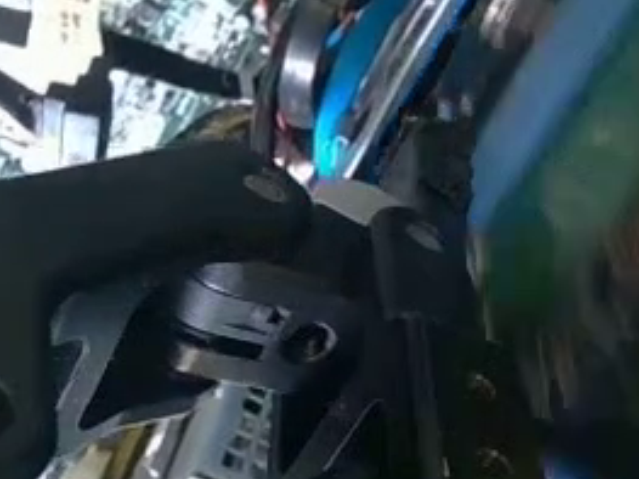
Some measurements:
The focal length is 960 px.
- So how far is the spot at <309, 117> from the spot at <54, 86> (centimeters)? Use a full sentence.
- The 3D distance between the spot at <309, 117> and the spot at <54, 86> comes to 8.0 centimeters.
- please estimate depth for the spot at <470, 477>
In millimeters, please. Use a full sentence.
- Seen from the camera, the spot at <470, 477> lies at a depth of 77 millimeters.
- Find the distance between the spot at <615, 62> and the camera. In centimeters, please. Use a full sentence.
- The distance between the lens and the spot at <615, 62> is 11.5 centimeters.
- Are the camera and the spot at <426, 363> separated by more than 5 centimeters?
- yes
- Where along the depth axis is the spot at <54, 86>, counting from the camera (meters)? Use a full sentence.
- The distance from the camera to the spot at <54, 86> is 0.149 meters.
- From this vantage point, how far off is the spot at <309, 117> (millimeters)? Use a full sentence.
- In camera coordinates, the spot at <309, 117> has a depth of 220 millimeters.
